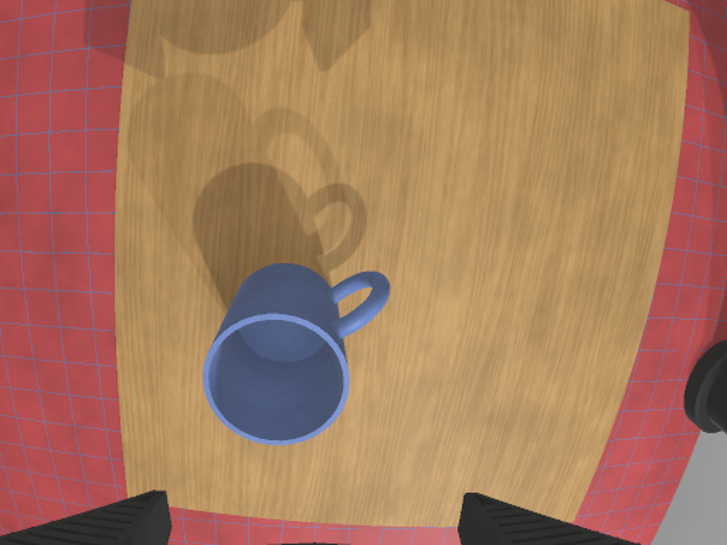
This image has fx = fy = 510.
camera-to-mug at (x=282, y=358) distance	354 mm
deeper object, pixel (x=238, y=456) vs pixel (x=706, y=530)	pixel (x=706, y=530)
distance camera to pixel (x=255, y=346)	350 mm
